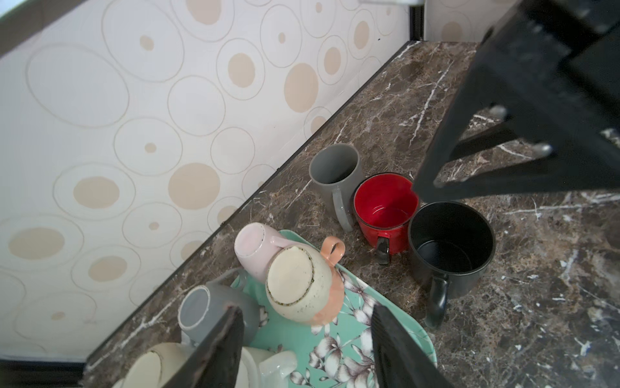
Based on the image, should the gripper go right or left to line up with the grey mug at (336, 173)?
right
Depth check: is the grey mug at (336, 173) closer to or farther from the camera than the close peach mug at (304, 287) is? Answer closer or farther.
farther
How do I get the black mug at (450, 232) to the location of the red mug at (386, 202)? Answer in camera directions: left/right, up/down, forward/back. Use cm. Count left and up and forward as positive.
5.9, 3.4, 7.5
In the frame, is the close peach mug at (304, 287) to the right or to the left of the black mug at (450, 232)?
left
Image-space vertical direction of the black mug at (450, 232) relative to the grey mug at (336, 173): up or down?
down
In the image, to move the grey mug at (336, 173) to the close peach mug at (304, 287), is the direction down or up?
down
